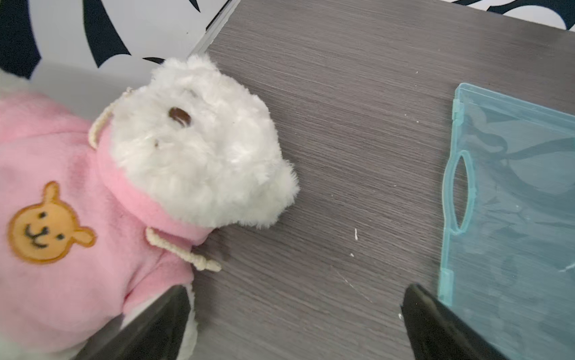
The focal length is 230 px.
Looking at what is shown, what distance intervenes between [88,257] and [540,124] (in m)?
0.432

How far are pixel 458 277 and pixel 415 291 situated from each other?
145mm

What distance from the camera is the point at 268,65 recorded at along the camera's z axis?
0.290 metres

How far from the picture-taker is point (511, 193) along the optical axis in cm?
22.1

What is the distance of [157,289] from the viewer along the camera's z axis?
145 mm

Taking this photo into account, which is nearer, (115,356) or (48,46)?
(115,356)

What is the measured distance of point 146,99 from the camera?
136mm

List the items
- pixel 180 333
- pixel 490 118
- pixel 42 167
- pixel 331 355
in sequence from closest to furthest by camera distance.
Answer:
1. pixel 180 333
2. pixel 42 167
3. pixel 331 355
4. pixel 490 118

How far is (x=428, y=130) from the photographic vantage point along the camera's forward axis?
0.250 m

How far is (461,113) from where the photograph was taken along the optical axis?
260 millimetres

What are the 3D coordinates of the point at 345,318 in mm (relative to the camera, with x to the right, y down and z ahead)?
(45, 101, 179)

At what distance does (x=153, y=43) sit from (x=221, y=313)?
31.2 cm

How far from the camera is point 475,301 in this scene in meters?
0.185

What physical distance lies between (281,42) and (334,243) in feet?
0.856

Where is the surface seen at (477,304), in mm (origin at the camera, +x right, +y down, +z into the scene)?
(154, 94, 184)

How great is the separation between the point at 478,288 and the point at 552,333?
5.7 centimetres

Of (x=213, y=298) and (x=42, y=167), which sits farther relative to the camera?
(x=213, y=298)

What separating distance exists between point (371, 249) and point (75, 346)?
215mm

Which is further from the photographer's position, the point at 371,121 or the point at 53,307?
the point at 371,121

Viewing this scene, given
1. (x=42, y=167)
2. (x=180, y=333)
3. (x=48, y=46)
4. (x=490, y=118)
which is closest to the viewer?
(x=180, y=333)

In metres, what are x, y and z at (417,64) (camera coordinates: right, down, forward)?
(0.172, -0.144, 0.293)

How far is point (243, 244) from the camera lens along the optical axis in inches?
7.73

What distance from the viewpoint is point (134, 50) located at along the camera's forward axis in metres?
0.276
